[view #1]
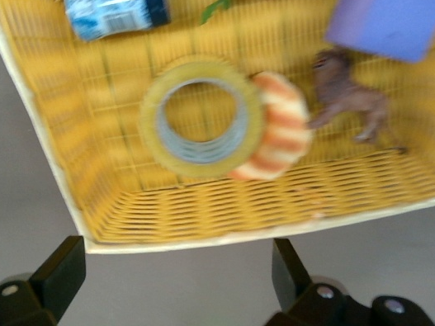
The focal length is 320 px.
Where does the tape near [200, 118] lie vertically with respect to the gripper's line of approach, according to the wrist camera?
Up 2.0 inches
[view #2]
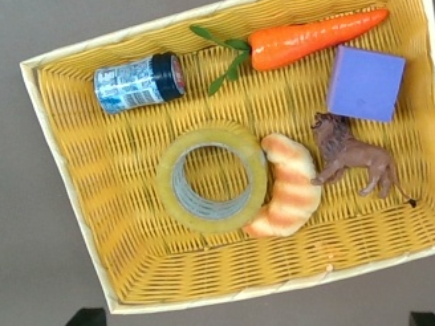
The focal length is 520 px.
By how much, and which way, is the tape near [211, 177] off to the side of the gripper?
Left 3.1 inches
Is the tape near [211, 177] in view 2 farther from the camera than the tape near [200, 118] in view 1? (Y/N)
Y
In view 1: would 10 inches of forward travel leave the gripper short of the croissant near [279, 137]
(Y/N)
N
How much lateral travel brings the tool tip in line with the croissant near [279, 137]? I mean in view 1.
Right 3.4 inches
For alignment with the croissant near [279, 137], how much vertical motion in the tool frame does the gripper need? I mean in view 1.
Up 1.4 inches
